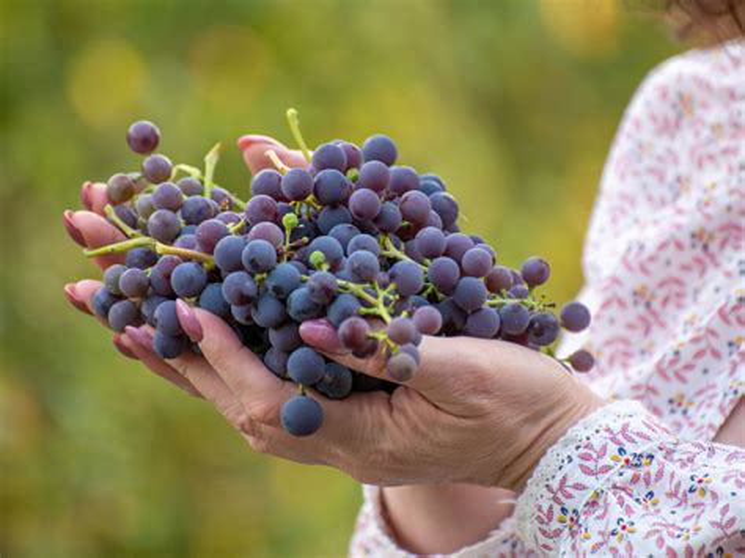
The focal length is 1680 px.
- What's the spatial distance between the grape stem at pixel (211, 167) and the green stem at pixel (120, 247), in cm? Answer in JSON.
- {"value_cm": 6.4}
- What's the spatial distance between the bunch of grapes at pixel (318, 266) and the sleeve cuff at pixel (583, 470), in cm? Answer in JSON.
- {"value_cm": 16.6}
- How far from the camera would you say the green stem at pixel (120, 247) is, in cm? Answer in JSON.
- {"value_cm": 71.4}
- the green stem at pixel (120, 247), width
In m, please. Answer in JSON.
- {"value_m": 0.004}
